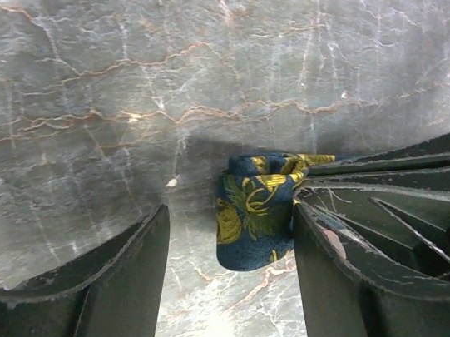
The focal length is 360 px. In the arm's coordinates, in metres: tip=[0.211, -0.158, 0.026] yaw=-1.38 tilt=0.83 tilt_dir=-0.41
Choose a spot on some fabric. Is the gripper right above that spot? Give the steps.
Fabric: at (261, 178)
Where the gripper would land: (229, 212)
Gap right in the picture ≈ 0.005 m
Gap up in the picture ≈ 0.017 m
Picture right, in the arm's axes = (cos(yaw), sin(yaw)) = (cos(-1.38), sin(-1.38)) = (0.190, -0.982)
Picture up, in the arm's axes = (-sin(yaw), cos(yaw)) = (0.982, 0.190)
Move = gap right × picture right + gap up × picture up = 0.005 × (0.190, -0.982) + 0.017 × (0.982, 0.190) = (0.018, -0.002) m
Target = tip + move = (0.211, -0.158) + (0.018, -0.002) = (0.229, -0.160) m
Distance to move = √(0.018² + (-0.002)²) = 0.018 m
Lined up (within 0.02 m)? 0.018 < 0.02, so yes
